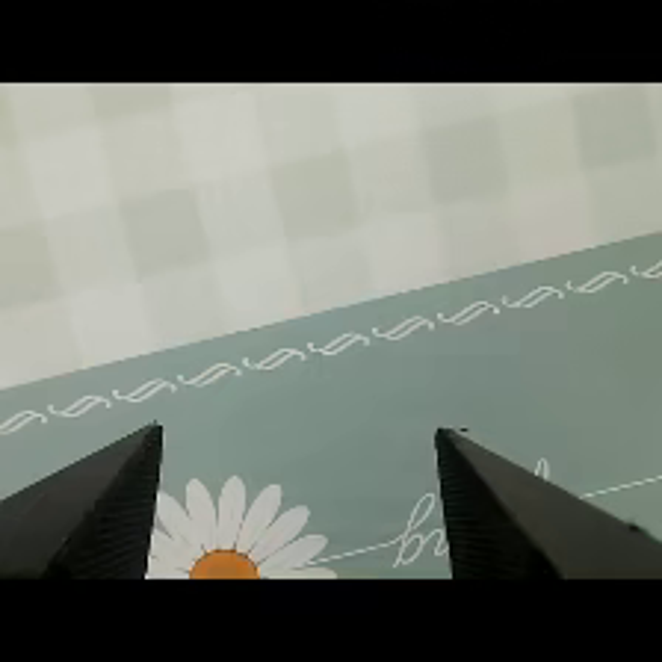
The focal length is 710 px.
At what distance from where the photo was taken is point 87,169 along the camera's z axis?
35.3cm

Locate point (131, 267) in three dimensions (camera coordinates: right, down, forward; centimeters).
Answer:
(-9.0, -3.8, 36.1)

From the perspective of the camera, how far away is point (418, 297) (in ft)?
1.217

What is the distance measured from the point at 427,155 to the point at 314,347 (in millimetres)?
114

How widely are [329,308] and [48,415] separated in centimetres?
15.6

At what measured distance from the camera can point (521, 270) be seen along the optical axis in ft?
1.220

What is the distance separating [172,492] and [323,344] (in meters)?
0.112

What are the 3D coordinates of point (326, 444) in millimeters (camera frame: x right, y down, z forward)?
(10, 55, 379)

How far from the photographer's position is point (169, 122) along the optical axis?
1.153 feet

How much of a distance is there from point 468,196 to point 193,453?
7.72 inches

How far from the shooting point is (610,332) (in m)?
0.379

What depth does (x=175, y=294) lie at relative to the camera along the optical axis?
1.194 ft

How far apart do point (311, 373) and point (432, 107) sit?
0.149m

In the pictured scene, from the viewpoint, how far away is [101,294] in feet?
1.188

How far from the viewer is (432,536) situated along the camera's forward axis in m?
0.390

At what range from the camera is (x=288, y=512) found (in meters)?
0.383

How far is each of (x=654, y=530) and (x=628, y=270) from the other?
0.148m

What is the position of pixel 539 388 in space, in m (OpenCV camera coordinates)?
(0.124, 0.025, 0.382)
